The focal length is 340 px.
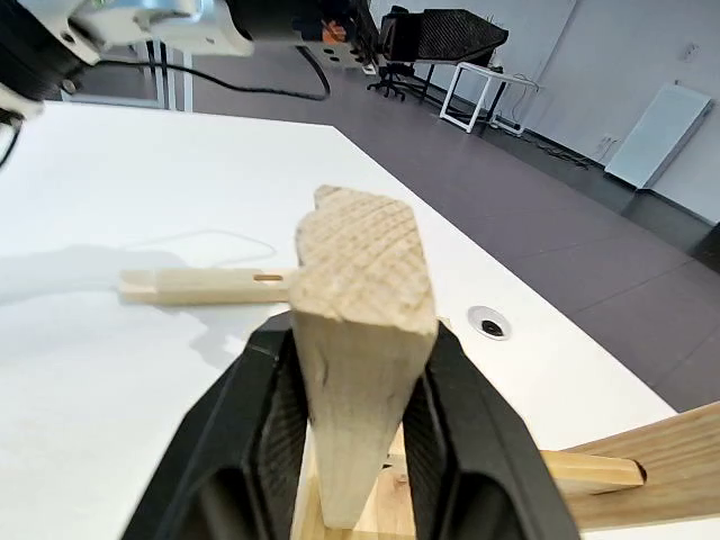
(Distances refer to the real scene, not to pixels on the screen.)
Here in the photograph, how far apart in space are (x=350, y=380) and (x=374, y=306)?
0.018 m

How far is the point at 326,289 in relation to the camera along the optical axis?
0.061m

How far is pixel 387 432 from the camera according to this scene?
0.083 m

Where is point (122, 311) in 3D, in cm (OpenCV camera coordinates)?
(-20.3, 1.7, 29.5)

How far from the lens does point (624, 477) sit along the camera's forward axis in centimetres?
14.0

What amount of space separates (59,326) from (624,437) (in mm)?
378

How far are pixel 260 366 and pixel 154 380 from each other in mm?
236

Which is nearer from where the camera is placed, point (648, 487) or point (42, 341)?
point (648, 487)

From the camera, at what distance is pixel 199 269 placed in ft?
1.098

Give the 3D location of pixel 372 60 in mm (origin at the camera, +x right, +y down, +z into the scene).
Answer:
(9, -134, 198)

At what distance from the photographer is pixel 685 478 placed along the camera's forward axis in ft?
0.423

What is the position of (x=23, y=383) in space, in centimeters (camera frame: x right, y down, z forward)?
(-22.9, 6.3, 23.1)

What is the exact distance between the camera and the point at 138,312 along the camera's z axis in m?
0.300

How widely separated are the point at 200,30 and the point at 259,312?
21.7 centimetres

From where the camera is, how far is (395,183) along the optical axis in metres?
0.684

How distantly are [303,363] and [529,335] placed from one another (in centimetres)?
40.4

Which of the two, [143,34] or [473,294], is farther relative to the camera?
[473,294]

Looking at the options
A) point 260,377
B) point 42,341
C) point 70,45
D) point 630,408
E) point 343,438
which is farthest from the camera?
point 630,408

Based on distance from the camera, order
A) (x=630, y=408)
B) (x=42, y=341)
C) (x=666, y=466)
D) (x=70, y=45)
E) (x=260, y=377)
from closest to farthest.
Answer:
(x=260, y=377)
(x=666, y=466)
(x=70, y=45)
(x=42, y=341)
(x=630, y=408)

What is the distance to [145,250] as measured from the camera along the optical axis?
1.188 ft

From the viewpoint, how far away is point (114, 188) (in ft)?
1.423

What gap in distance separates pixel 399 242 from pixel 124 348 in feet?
0.924

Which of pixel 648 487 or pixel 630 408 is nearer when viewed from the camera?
pixel 648 487
